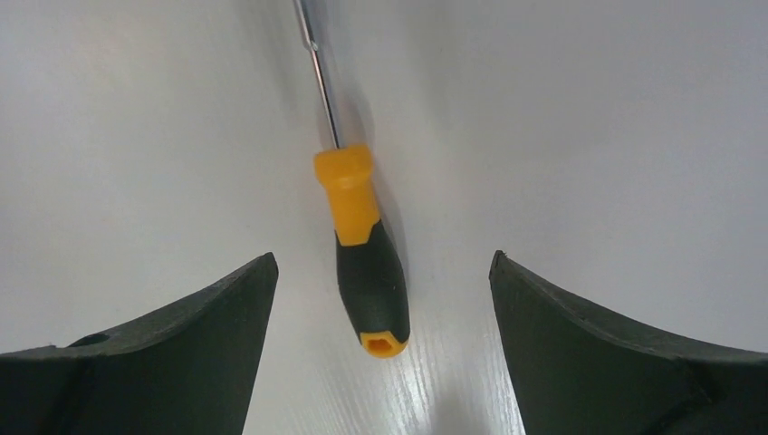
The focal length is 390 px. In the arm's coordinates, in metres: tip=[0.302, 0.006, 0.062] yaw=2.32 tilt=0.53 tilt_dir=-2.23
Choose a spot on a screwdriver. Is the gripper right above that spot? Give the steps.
Screwdriver: at (369, 267)
Spot straight below the gripper: (393, 214)
Offset right in the image ≈ -0.009 m
Offset up in the image ≈ -0.017 m
Image right, in the arm's axes = (cos(yaw), sin(yaw)) = (cos(2.32), sin(2.32)) = (-0.681, 0.732)
Image up, in the arm's axes = (-sin(yaw), cos(yaw)) = (-0.732, -0.681)
Move = offset right · image right + offset up · image up = -0.009 · (-0.681, 0.732) + (-0.017) · (-0.732, -0.681) = (0.019, 0.005) m
New position = tip + move = (0.302, 0.006) + (0.019, 0.005) = (0.321, 0.011) m
Distance to move = √(0.019² + 0.005²) = 0.01965 m
Lined up (within 0.02 m)? 0.01965 < 0.02, so yes
